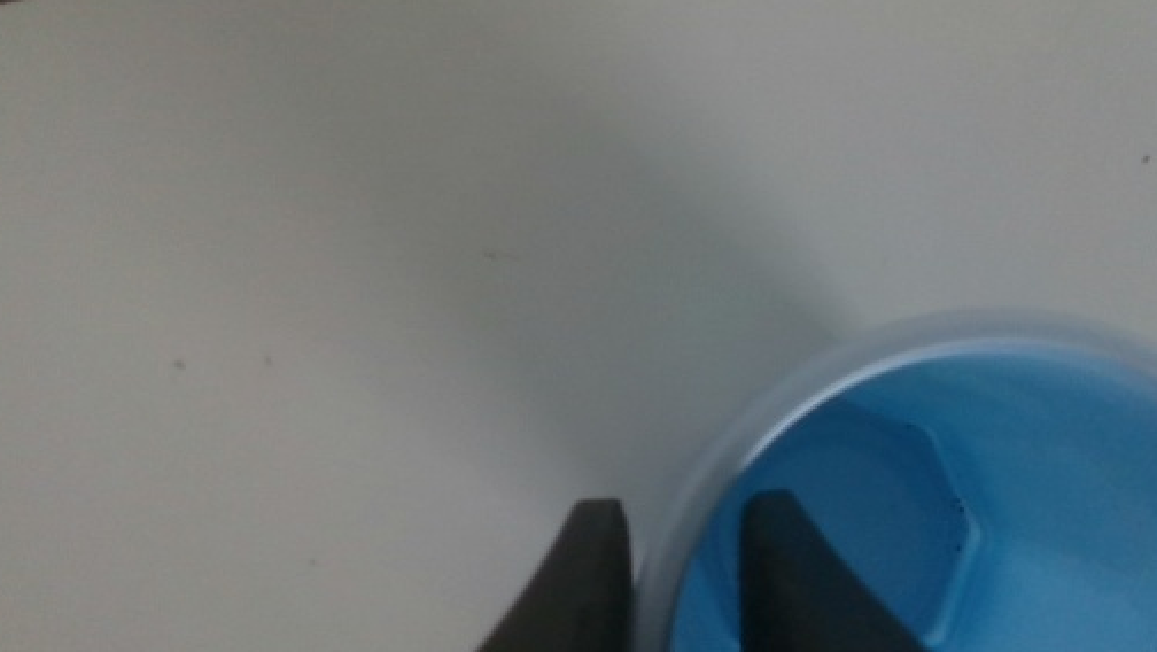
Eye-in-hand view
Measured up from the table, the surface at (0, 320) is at 0.0 cm.
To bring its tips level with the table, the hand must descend 4.9 cm.
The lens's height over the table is 16.9 cm.
